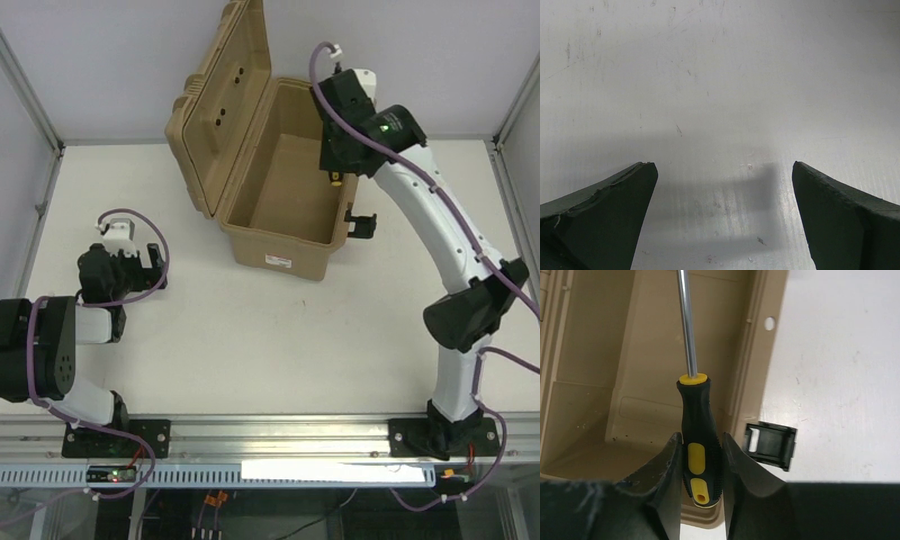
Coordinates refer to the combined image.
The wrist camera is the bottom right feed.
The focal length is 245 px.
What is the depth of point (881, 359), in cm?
40.8
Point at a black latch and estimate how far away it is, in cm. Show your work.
Location: (770, 445)
Edges: (765, 463), (773, 424)
Apparent size = √((773 - 765)² + (463 - 424)²) = 40 px
Real size ≈ 4.8 cm
Distance from the camera = focal length × real size / apparent size = 245 × 4.8 / 40 = 29.4 cm
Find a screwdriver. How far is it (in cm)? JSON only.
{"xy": [697, 434], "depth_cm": 13.2}
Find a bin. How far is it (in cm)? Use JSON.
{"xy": [579, 354], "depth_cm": 30.1}
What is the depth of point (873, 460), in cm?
41.6
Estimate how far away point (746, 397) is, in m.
0.250
